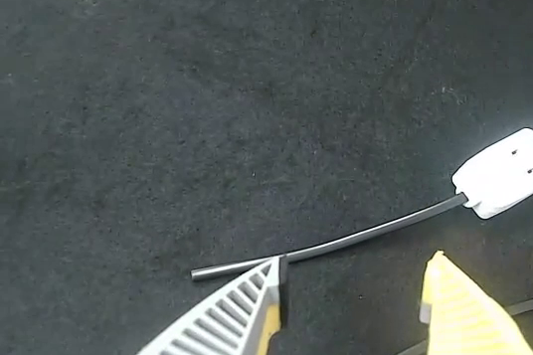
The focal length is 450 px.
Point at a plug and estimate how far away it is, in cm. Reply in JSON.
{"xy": [518, 165], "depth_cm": 21.7}
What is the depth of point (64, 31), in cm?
23.1
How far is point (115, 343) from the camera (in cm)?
17.6
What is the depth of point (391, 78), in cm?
25.3
